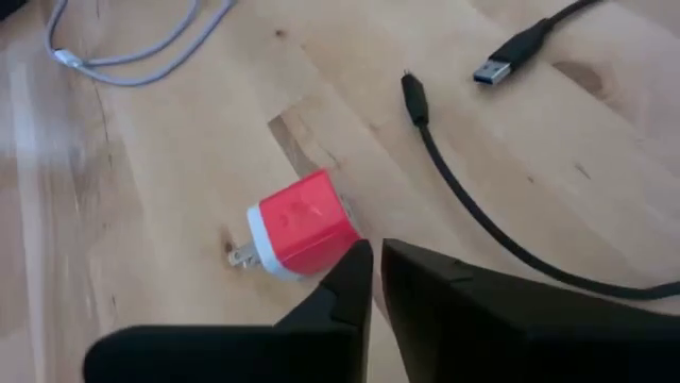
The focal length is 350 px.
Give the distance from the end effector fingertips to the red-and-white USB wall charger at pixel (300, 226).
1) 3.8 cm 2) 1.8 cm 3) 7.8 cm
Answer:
1
